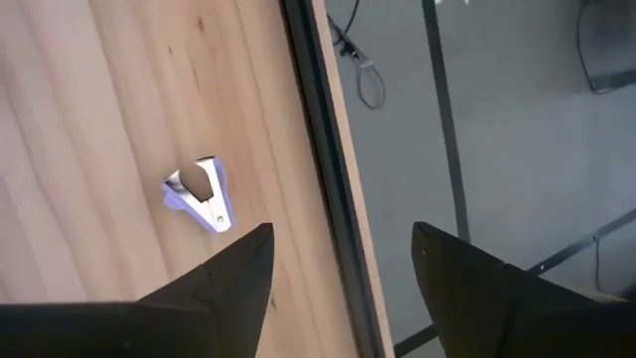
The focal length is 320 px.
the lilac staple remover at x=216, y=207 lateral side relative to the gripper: Left
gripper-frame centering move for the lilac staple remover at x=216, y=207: 8.3 cm to the left and 4.4 cm down
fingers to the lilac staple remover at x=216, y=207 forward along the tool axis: 11.6 cm
